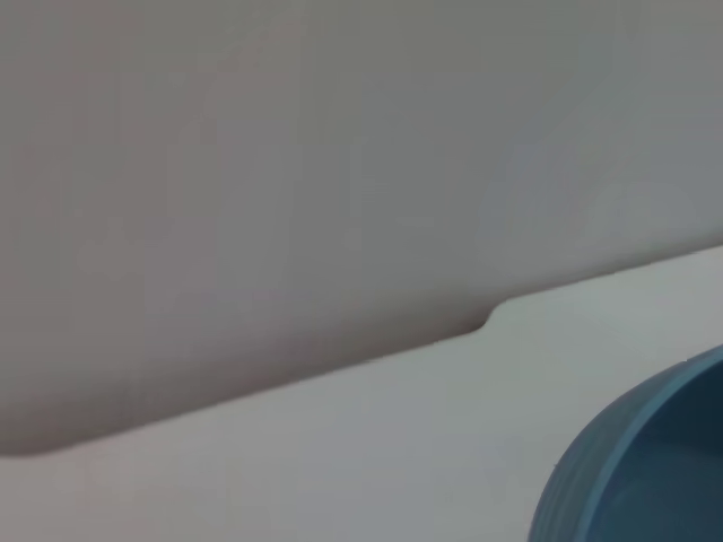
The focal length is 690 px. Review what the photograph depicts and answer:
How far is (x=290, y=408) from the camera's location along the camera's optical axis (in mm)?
432

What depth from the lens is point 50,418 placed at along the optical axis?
0.409 m

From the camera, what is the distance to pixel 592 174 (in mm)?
512

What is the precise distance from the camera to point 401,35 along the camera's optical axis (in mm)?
372

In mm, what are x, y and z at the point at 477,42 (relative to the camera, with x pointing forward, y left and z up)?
(394, -70, 132)

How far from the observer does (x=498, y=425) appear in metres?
0.438

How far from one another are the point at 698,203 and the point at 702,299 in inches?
3.43

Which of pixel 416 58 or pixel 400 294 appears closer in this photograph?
pixel 416 58

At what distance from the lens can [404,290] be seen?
19.98 inches

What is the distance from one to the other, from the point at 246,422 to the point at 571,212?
0.292m

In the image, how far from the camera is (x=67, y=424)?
416 mm

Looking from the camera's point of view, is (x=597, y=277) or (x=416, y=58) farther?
(x=597, y=277)

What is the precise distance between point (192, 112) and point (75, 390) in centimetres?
18.2

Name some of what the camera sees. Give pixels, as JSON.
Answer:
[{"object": "blue bowl", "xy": [643, 463]}]

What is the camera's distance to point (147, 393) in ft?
1.430

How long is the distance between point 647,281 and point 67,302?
18.94 inches

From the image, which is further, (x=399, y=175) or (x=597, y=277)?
(x=597, y=277)

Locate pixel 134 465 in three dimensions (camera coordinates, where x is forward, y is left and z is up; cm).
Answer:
(38.1, 12.0, -10.6)
